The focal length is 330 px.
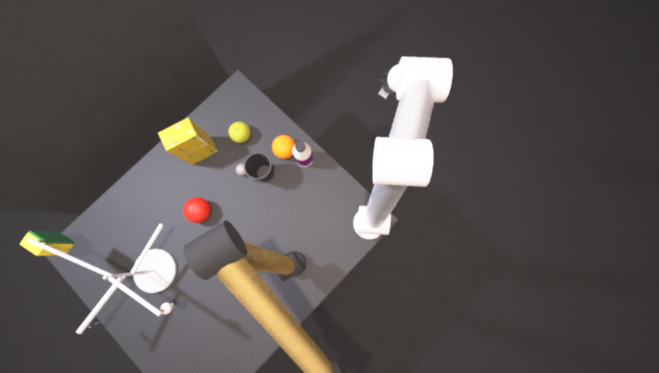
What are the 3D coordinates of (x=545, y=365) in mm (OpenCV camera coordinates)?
(1012, 838, 1543)

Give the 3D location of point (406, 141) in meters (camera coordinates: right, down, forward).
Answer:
(0.117, -0.069, 0.501)

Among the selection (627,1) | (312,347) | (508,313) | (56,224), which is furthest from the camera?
(627,1)

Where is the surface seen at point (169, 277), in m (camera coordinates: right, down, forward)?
(-0.491, 0.281, 1.015)

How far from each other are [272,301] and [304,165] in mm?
614

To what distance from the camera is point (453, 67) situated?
71.59 inches

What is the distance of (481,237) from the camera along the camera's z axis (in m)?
1.654

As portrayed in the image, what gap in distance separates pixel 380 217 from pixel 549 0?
6.422 ft

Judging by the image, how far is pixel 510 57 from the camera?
1.820m

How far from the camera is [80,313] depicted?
1.644 m

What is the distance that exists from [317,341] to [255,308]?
1.244 meters

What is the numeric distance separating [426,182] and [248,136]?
0.714m

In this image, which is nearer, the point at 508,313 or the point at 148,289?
the point at 148,289

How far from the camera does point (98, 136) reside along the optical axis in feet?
3.917

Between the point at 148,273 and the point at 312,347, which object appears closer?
the point at 312,347

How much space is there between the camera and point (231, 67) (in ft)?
6.089

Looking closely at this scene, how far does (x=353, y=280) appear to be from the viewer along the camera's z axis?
5.362 feet

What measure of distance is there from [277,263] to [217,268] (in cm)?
27.5

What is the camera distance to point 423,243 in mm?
1657

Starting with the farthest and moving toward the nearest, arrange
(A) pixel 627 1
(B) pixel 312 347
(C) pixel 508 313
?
(A) pixel 627 1, (C) pixel 508 313, (B) pixel 312 347

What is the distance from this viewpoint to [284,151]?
3.361ft

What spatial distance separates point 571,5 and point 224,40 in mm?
1977
